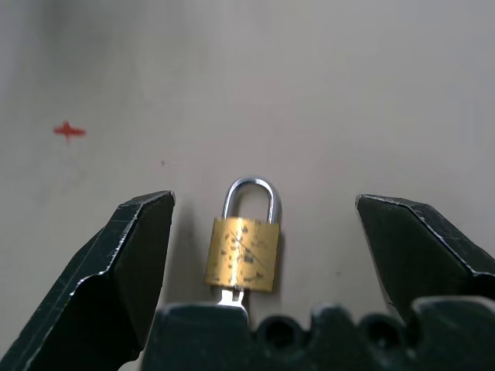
is the brass padlock thinner than 0.04 meters across Answer: Yep.
Could you estimate how far the brass padlock is from the camera? Report lengths in m. Roughly is fine. Answer in a sentence. Answer: The z-distance from the camera to the brass padlock is 0.10 meters.
How far is the key from me, looking through this camera? Report lengths in m. Roughly is fine. Answer in a sentence. Answer: The distance from the camera to the key comes out to 0.10 meters.
